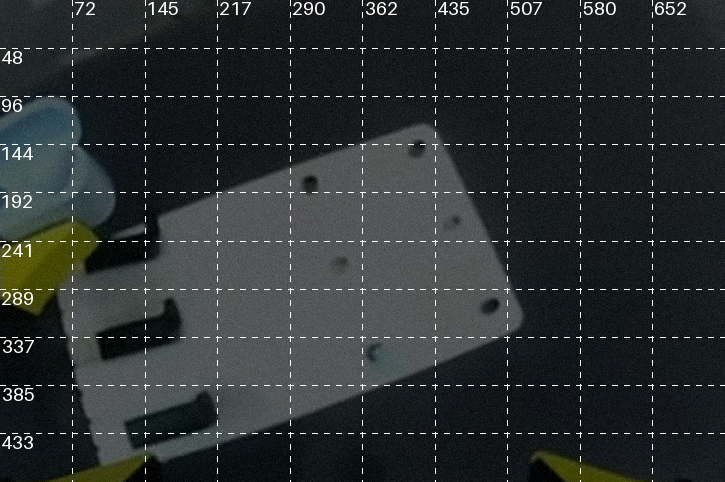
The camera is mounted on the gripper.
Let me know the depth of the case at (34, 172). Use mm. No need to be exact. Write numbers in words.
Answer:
one hundred fifty-one millimetres
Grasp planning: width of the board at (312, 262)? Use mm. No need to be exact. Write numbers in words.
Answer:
one hundred fifty-eight millimetres
